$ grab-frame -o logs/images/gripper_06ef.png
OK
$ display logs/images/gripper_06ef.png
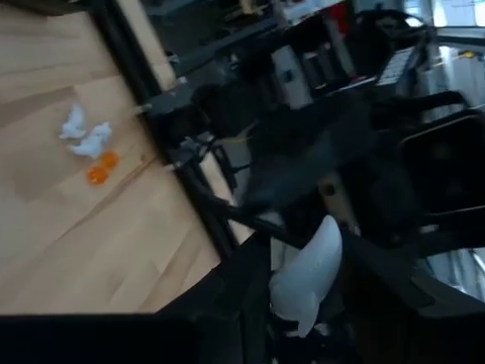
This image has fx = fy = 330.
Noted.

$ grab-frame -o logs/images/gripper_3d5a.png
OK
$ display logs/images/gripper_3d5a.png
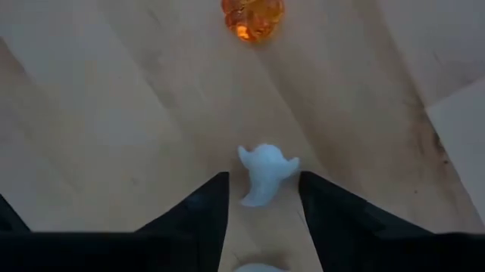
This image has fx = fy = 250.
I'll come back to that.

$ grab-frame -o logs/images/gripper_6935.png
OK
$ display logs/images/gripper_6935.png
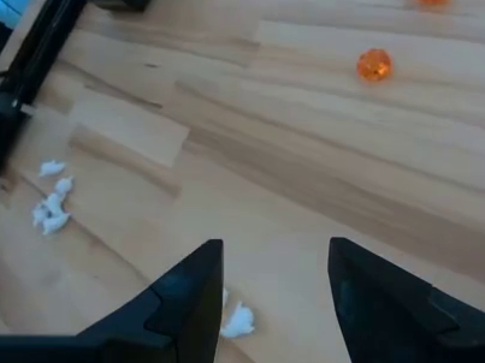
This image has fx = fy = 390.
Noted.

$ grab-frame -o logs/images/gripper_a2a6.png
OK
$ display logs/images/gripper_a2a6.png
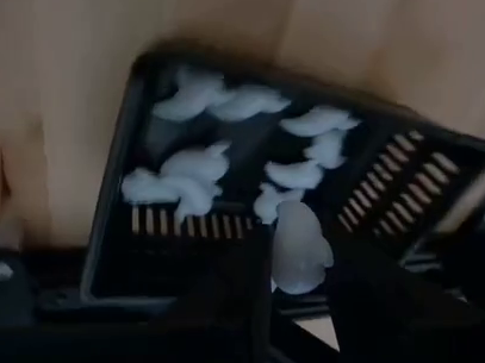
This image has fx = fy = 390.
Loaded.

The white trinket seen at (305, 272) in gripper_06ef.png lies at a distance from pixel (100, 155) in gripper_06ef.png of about 42 centimetres.
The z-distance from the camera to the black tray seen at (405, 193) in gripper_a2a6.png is 19 centimetres.
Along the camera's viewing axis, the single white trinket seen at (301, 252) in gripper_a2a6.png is 10 centimetres out.
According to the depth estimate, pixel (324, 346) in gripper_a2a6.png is 20 centimetres from the camera.
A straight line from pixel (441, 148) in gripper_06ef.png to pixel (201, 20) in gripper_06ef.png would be 378 centimetres long.
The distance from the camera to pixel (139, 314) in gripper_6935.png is 6 centimetres.
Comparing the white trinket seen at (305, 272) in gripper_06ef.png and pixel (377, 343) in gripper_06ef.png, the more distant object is the white trinket seen at (305, 272) in gripper_06ef.png.
